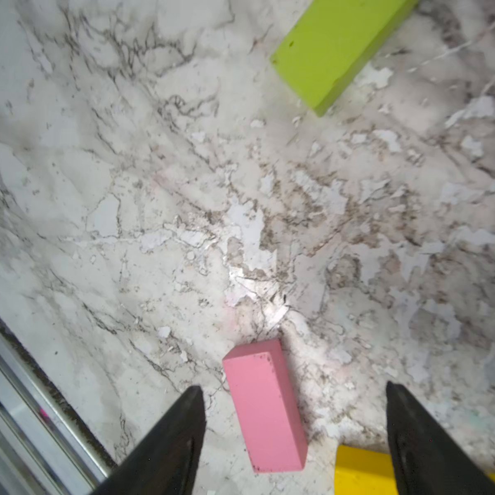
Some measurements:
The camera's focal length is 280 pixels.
What's the left-right and up-down distance between where the gripper is pointing and the pink block at [264, 407]?

Left: 1 cm and down: 4 cm.

Guess how far the pink block at [264, 407] is from the lens.

~14 cm.

